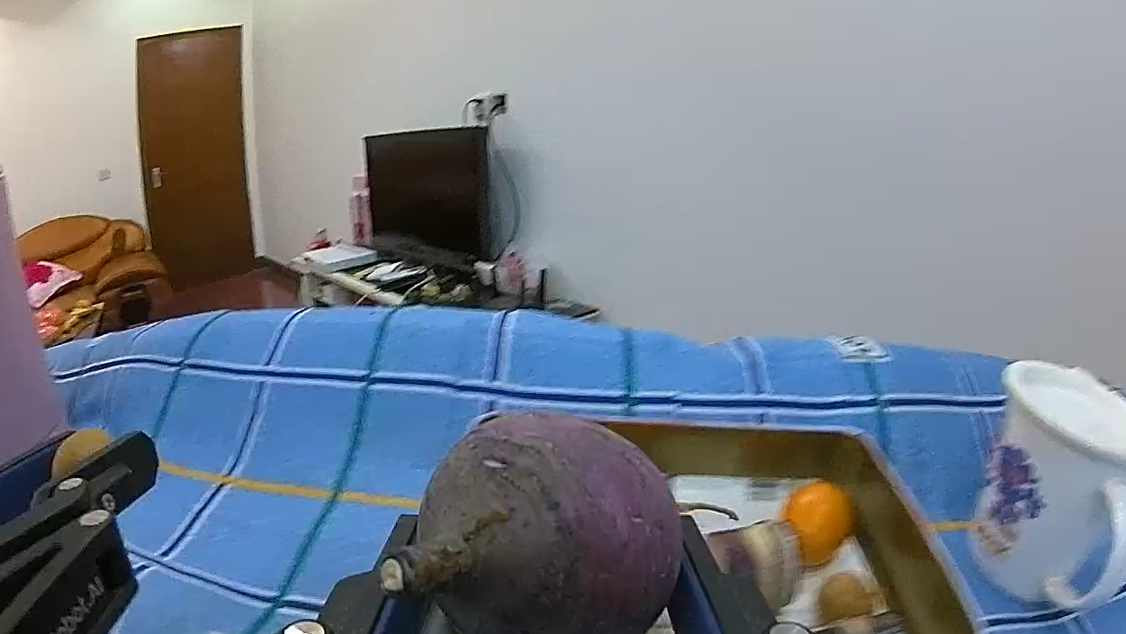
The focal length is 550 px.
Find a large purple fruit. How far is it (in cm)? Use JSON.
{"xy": [549, 548], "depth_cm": 8.4}
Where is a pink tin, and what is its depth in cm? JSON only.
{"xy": [932, 557], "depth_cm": 16.9}
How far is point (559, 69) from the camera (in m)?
1.477
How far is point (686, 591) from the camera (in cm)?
9.5
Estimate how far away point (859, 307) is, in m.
1.082
